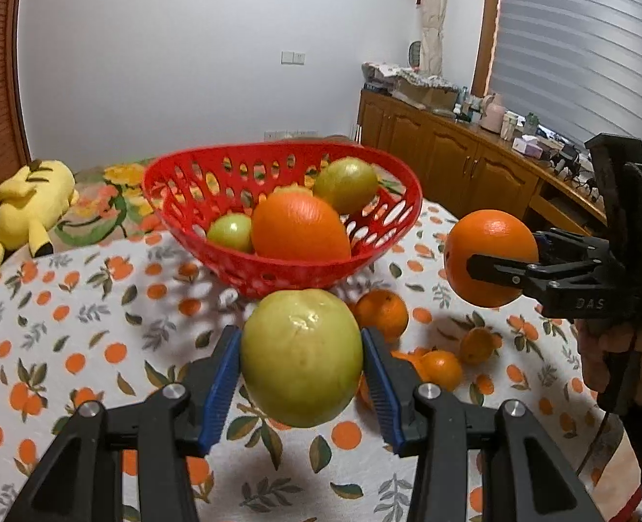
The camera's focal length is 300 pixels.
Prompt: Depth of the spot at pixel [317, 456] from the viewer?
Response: approximately 162 mm

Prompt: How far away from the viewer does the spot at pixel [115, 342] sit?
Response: approximately 196 mm

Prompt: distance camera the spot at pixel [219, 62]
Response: approximately 1531 mm

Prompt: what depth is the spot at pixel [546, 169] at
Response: approximately 1037 mm

